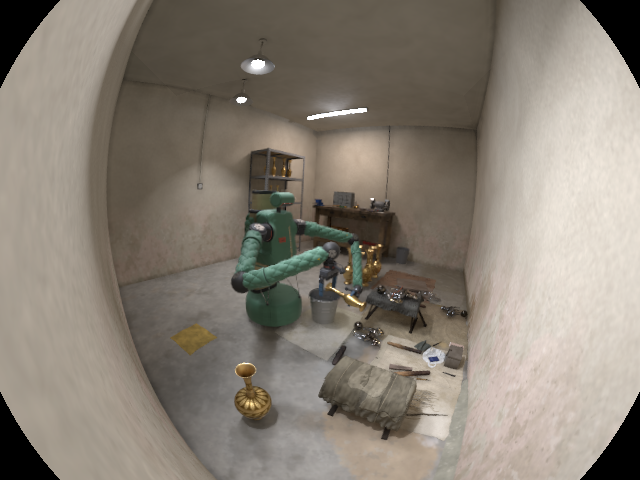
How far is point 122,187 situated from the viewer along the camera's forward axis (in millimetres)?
1701

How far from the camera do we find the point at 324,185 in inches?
184.00

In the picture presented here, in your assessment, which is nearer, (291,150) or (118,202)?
(118,202)

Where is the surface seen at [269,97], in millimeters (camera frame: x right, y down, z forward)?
(-764, -2155, 2666)

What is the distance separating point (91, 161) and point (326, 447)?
1.456 metres

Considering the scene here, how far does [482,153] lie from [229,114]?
3816mm

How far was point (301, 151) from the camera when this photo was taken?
13.933 feet

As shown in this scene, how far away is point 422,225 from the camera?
3602mm

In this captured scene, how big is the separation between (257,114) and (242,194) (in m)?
1.435

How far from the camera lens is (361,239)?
4.363m

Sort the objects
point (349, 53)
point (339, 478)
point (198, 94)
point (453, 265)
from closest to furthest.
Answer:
point (339, 478) → point (349, 53) → point (198, 94) → point (453, 265)

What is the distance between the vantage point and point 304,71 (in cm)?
193.0

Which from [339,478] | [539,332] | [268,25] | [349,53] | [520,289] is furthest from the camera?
[349,53]

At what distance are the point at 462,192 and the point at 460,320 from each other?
7.658 ft

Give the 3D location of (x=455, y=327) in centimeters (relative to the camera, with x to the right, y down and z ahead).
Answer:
(134.0, 86.5, 169.1)

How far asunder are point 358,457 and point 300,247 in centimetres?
389.2

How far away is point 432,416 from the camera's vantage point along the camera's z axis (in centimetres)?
80.8

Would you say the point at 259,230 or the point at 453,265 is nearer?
the point at 259,230

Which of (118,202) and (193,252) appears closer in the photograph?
(118,202)

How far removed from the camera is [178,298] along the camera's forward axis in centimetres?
191.0

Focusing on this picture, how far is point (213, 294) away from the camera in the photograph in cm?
213.0

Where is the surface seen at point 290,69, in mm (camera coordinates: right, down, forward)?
(-338, -1951, 1880)

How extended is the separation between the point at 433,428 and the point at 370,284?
6.753 ft
